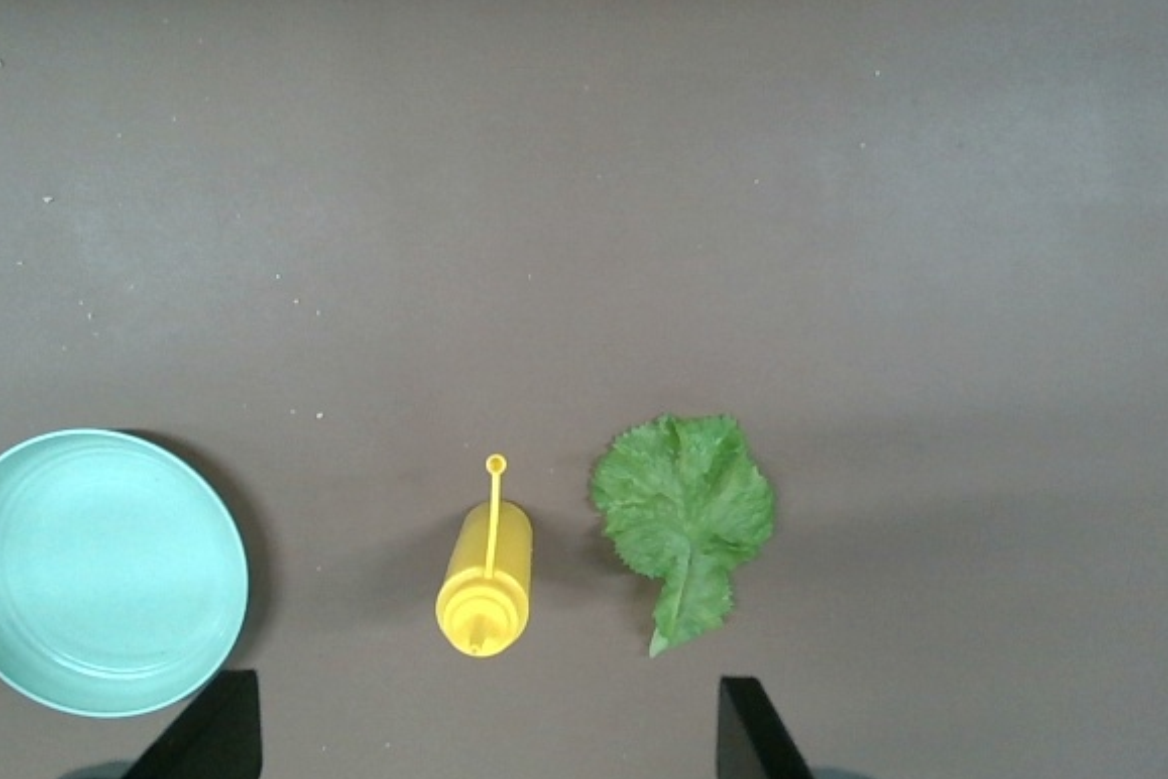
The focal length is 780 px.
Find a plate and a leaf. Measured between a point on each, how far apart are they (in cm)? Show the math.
Plate: at (95, 564), depth ≈ 53.2 cm
Leaf: at (678, 489), depth ≈ 52.7 cm
Offset across the image ≈ 40.2 cm
Depth offset = 53.2 − 52.7 = 0.5 cm
Total distance = √(offset across the image² + depth offset²) = √(40.2² + 0.5²) = 40.2 cm
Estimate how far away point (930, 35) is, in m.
0.498
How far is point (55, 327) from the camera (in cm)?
51.6
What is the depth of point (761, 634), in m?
0.551
